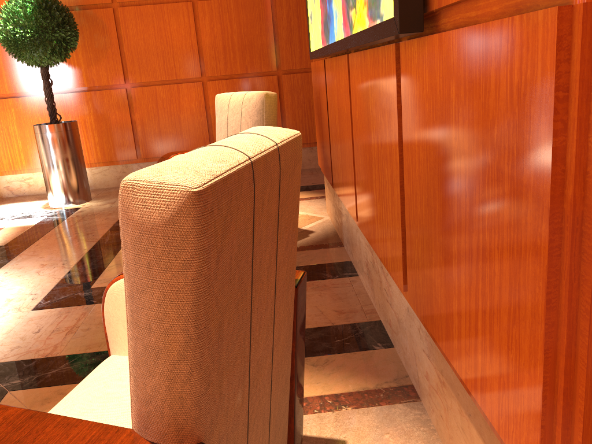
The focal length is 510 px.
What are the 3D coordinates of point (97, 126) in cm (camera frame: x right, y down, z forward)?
(-212, -79, 546)

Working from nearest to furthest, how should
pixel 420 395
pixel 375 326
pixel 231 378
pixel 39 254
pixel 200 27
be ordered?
pixel 231 378 → pixel 420 395 → pixel 375 326 → pixel 39 254 → pixel 200 27

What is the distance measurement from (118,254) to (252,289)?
9.00 feet

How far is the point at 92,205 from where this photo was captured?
4859mm

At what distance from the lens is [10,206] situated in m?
5.12

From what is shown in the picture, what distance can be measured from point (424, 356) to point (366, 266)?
2.86ft

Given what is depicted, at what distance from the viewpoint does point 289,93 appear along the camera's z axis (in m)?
5.52

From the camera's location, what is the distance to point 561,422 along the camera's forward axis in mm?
779

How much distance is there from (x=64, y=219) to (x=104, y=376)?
3512 mm

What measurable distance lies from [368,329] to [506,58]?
154 cm

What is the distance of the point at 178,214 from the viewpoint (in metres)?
0.64

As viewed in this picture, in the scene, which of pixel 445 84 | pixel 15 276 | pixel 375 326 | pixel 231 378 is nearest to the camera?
pixel 231 378

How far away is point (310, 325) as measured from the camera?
87.5 inches

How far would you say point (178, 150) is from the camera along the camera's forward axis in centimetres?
557

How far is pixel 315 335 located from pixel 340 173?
0.96 metres

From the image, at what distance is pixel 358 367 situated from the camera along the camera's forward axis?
1881 millimetres

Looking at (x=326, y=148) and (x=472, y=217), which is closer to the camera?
(x=472, y=217)

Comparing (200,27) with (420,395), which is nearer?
(420,395)

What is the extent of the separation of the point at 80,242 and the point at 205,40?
2619mm

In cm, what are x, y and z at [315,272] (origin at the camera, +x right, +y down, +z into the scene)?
(11, 39, 280)

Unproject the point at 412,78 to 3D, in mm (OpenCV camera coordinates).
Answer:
(294, -311, 1295)

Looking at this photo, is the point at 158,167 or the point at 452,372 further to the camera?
the point at 452,372

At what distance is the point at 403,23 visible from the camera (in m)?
1.12
